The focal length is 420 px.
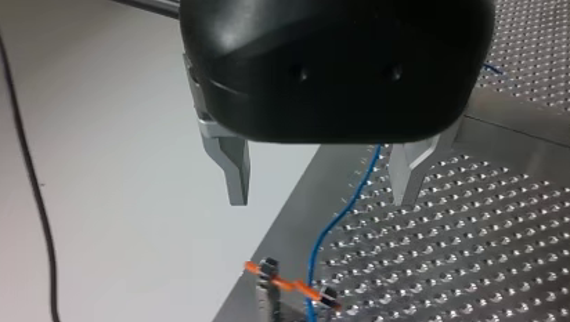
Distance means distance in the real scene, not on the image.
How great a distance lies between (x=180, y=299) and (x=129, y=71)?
1.125ft

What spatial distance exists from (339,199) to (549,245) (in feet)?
0.62

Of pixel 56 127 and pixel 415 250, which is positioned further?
pixel 56 127

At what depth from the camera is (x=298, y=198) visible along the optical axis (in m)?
0.40

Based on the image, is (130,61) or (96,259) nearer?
(96,259)

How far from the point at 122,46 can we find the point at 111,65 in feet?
0.15

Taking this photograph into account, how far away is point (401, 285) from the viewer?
0.34m

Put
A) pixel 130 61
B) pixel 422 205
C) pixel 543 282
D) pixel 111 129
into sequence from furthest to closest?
1. pixel 130 61
2. pixel 111 129
3. pixel 422 205
4. pixel 543 282

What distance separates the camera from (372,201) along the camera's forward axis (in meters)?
0.40

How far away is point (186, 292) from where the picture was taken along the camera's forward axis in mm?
335

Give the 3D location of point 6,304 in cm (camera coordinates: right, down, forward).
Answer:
(-21.9, 11.3, 33.0)

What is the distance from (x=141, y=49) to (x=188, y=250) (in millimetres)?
350

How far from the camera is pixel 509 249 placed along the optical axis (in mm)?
365

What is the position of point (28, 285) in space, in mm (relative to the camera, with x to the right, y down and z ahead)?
(-207, 101, 340)

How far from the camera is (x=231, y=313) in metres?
0.32

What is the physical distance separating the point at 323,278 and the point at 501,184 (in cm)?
21.3

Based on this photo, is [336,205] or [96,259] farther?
[336,205]

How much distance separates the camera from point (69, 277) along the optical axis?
344 mm

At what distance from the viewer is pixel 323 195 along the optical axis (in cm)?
40.3

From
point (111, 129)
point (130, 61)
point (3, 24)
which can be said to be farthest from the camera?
point (3, 24)

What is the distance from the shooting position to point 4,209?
398 millimetres

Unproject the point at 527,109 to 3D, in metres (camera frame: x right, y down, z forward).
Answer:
(0.289, -0.061, 0.501)

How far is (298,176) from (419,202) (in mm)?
121
